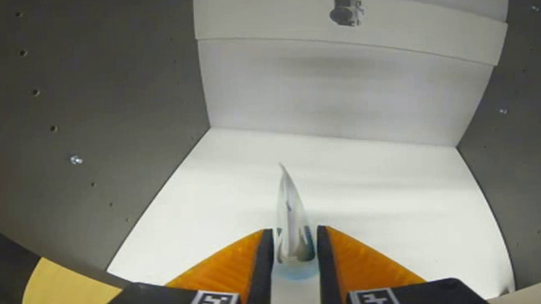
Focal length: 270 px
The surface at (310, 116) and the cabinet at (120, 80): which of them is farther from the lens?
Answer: My answer is the surface at (310, 116).
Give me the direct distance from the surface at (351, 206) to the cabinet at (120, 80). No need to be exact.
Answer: Somewhere around 0.26 meters.
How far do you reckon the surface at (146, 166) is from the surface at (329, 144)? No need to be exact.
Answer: Best guess: 0.23 meters.
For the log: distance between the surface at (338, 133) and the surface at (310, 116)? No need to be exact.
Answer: approx 0.05 meters
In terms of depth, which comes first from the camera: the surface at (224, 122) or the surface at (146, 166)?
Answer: The surface at (146, 166), I think.
